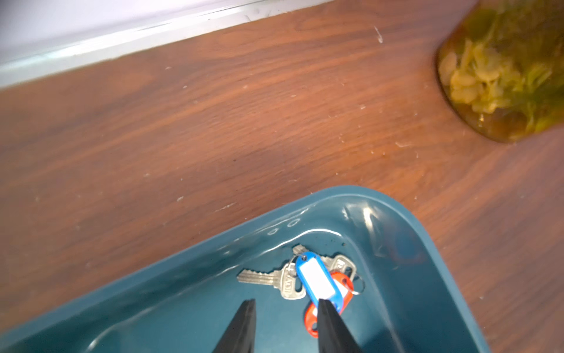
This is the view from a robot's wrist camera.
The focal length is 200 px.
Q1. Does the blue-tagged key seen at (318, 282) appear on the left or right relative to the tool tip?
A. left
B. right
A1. B.

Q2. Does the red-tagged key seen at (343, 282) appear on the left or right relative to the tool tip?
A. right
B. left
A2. A.

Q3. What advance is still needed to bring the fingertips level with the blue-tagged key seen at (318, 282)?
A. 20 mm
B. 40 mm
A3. B.

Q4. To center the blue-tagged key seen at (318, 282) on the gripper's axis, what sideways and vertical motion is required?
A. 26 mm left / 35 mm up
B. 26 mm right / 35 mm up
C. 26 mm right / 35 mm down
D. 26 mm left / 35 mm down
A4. C.

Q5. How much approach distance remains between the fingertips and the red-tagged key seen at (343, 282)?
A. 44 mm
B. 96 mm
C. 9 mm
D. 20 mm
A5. A.

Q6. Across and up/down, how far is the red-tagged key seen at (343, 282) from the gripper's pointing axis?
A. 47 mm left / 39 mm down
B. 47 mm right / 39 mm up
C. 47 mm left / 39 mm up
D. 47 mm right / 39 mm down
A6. D.

